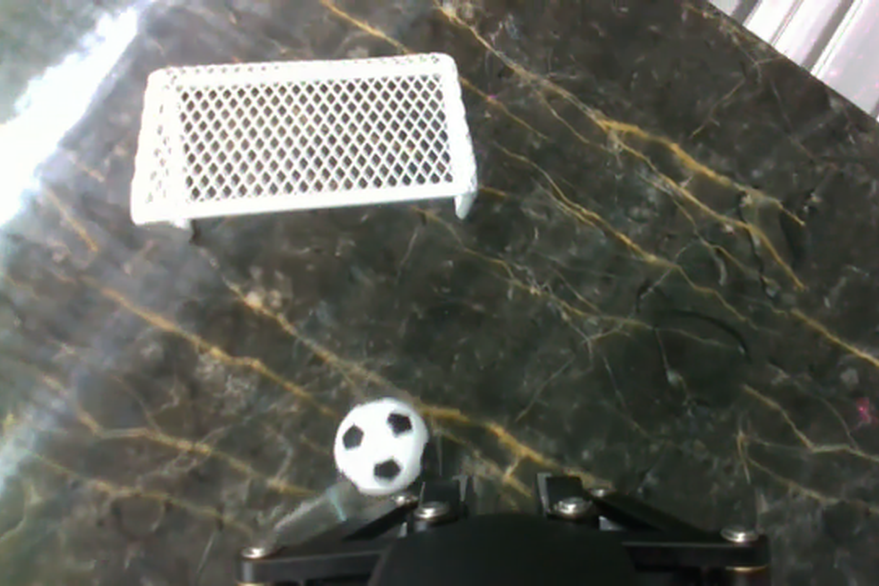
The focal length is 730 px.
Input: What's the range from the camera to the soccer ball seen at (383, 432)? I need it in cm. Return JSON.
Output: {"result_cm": 27.6}
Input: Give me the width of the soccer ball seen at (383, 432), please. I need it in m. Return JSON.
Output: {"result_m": 0.033}
